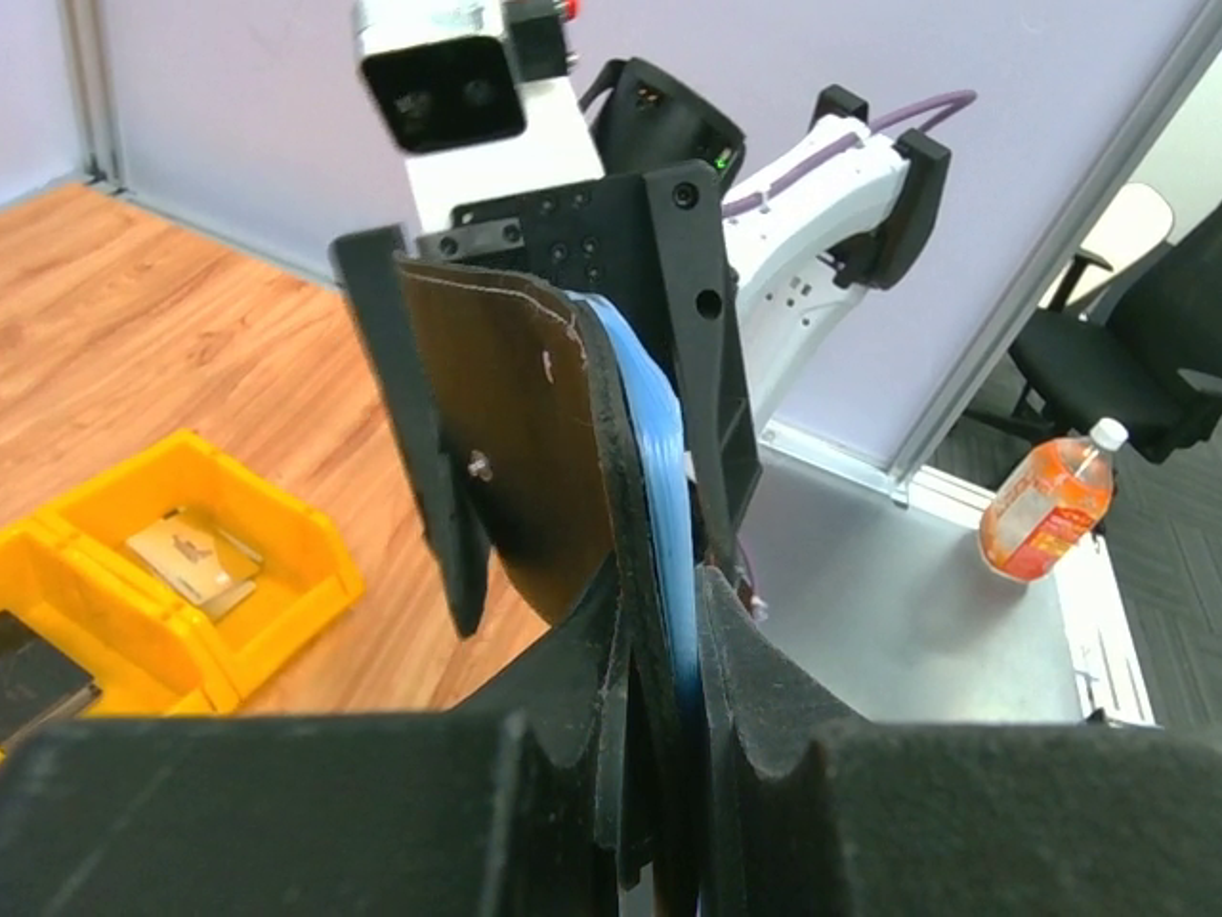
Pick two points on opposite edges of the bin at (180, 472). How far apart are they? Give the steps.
Real size ≈ 18.5 cm
Opposite edges: (122, 464), (315, 634)
Size in pixels = √((315 − 122)² + (634 − 464)²) = 257 px
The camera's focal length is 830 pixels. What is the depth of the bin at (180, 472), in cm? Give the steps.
Depth = focal length × real size ÷ size in pixels = 830 × 18.5 ÷ 257 = 59.7 cm
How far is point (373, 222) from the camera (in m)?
0.952
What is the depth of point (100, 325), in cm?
77.2
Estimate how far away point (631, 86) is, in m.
0.313
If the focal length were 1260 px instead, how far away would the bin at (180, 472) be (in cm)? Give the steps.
Depth = focal length × real size ÷ size in pixels = 1260 × 18.5 ÷ 257 = 90.7 cm
